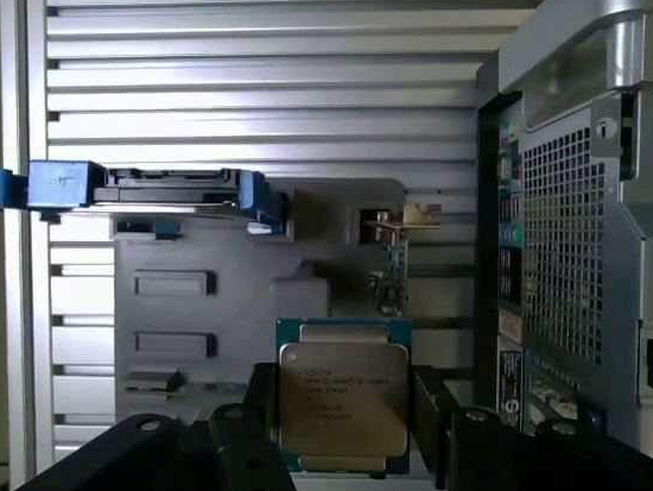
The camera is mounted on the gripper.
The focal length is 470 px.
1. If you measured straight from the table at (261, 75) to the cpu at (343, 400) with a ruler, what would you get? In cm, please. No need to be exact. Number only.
28
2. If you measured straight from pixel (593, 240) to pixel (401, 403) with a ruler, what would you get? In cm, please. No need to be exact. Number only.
13
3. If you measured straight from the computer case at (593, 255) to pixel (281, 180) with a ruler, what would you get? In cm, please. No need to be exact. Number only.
21
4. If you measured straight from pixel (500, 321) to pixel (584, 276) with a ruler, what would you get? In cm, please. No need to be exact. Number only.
12
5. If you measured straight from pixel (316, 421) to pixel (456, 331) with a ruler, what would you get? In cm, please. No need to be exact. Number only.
24
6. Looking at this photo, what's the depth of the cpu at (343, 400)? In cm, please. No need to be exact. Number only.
14
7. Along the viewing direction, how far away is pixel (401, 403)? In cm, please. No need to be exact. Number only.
14
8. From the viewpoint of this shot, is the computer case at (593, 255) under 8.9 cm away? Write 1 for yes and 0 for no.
0
